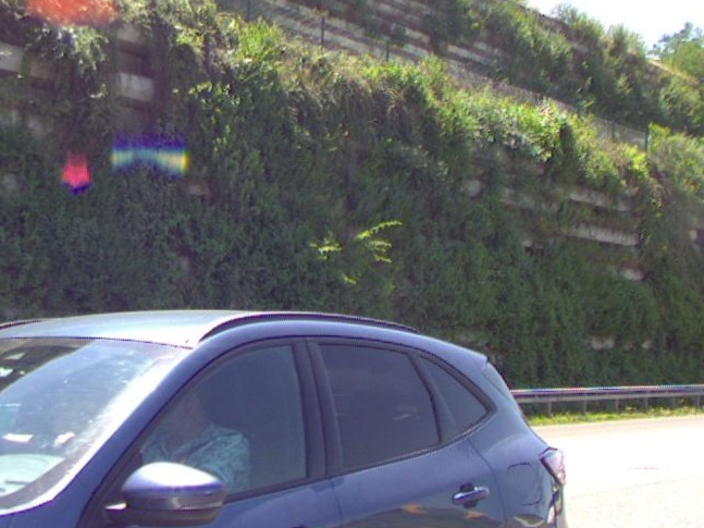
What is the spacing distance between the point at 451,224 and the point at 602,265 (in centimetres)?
944

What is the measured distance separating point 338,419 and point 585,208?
3559cm

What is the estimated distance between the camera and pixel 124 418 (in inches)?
154

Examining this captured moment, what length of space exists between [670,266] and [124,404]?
4165 cm

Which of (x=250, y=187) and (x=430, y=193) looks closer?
(x=250, y=187)

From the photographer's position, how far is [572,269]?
123ft

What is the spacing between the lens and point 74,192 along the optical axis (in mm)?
20443

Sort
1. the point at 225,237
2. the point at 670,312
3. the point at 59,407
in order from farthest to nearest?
the point at 670,312 → the point at 225,237 → the point at 59,407

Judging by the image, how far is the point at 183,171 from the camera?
914 inches

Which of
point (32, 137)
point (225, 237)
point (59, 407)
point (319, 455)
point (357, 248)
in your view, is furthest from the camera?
point (357, 248)

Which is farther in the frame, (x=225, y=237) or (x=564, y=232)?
(x=564, y=232)

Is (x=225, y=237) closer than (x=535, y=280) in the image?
Yes

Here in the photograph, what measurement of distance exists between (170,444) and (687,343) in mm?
41906

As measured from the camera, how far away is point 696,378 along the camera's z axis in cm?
4319

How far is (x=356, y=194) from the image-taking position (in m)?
28.7

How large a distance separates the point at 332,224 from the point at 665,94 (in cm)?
3834

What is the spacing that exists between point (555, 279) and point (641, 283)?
6199 millimetres

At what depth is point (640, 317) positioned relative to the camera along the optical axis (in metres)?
40.3

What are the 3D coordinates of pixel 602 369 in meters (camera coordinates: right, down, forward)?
(7.60, 3.30, 37.27)

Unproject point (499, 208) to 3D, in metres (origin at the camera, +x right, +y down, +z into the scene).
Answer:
(4.07, -1.50, 34.06)

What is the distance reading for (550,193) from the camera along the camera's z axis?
124 feet

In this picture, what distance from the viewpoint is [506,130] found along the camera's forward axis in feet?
117

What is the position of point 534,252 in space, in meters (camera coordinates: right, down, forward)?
(5.26, -0.29, 35.35)
